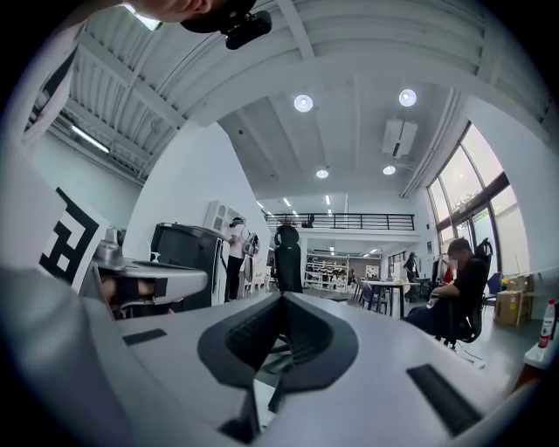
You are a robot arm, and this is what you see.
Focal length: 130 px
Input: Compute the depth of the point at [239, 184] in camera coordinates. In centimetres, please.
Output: Maybe 318.9 centimetres.
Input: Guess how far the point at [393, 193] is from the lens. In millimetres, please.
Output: Approximately 5118 millimetres.
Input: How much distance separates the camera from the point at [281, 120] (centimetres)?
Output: The camera is 412.9 centimetres from the point at [281, 120].
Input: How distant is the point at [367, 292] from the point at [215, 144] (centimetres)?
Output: roughly 405.8 centimetres
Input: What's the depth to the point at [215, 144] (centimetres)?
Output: Estimated at 229.2 centimetres.
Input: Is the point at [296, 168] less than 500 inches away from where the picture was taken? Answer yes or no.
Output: Yes
